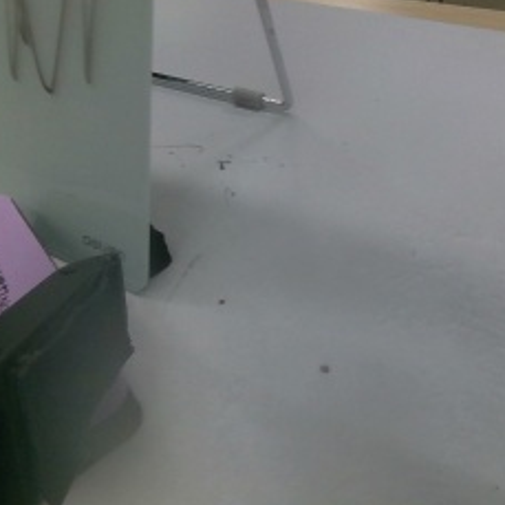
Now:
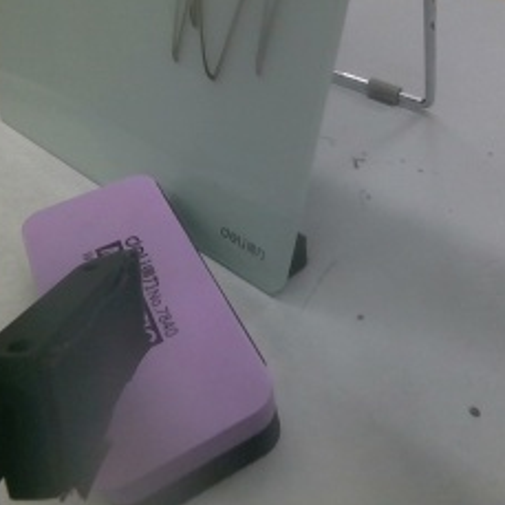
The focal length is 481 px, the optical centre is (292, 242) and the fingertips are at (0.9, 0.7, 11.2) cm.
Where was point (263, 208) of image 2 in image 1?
[114, 210]
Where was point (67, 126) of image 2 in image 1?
out of view
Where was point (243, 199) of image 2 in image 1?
[96, 204]
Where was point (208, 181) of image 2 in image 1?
[62, 192]
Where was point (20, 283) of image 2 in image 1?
out of view
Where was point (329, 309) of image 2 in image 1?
[193, 299]
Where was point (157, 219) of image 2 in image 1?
[10, 233]
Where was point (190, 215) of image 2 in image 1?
[52, 228]
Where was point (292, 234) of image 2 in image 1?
[145, 232]
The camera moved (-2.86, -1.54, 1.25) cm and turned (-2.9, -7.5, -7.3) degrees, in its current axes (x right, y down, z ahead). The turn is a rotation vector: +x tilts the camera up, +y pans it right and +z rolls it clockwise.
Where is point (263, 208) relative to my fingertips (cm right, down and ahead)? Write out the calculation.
Match in image 1: (114, 210)
Lens distortion: small
With the camera's turn undone = (114, 210) rotated by (2.9, 7.5, 7.3) degrees = (188, 169)
Disparity in x = 188 − 263 = -75 px
Pixels from centre = 188 − 292 = -104 px
Depth = (focal length × move right − pixels from centre × move ahead) / disparity = (481 × (-2.86) − (-104) × 1.25) / (-75) = (-1375.66 − (-130)) / (-75) = -1245.66 / (-75) = 16.6 cm
Right of the camera = (x − centre x) × depth / focal length = (263 − 292) × 16.6 / 481 = -1.0 cm
Down from the camera = (y − centre y) × depth / focal length = (208 − 242) × 16.6 / 481 = -1.2 cm
Offset = (right, down, depth) − fingertips = (-1.0, -1.2, 16.6) − (0.9, 0.7, 11.2) = (-1.9, -1.9, 5.4) cm
Would closing now pinch that exact spot? no
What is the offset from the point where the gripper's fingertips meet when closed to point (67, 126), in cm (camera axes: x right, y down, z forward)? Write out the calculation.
Match in image 1: out of view, so can't triangulate
Estimated depth ≈ 23.1 cm
Right of the camera = (x − centre x) × depth / focal length = (67 − 292) × 23.1 / 481 = -10.8 cm
Down from the camera = (y − centre y) × depth / focal length = (126 − 242) × 23.1 / 481 = -5.6 cm
Offset = (right, down, depth) − fingertips = (-10.8, -5.6, 23.1) − (0.9, 0.7, 11.2) = (-11.7, -6.3, 11.9) cm
Would closing now pinch that exact spot? no
